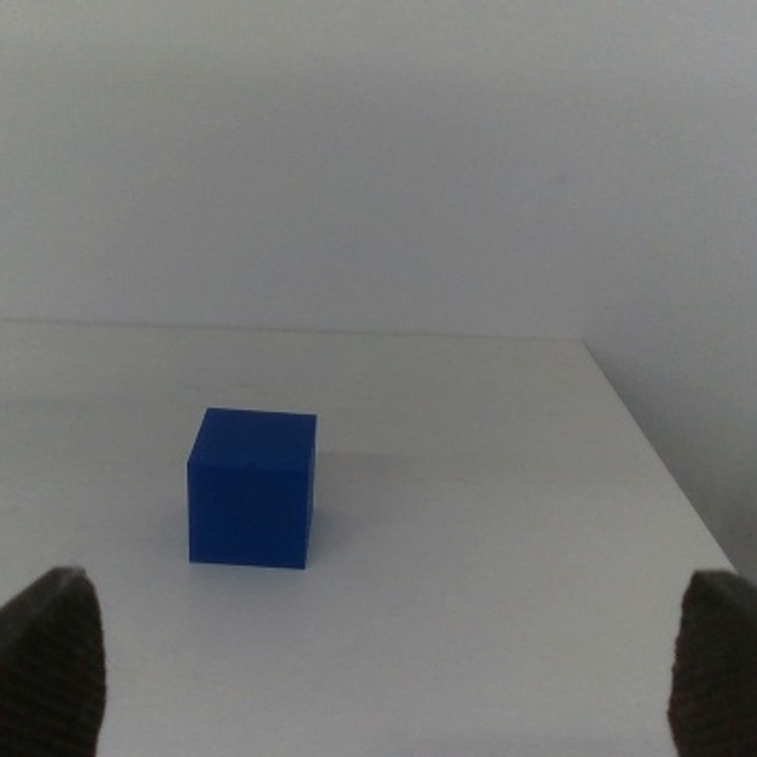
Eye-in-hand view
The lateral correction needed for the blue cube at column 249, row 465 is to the left.
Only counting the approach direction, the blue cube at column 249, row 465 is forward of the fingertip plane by 25.5 centimeters.
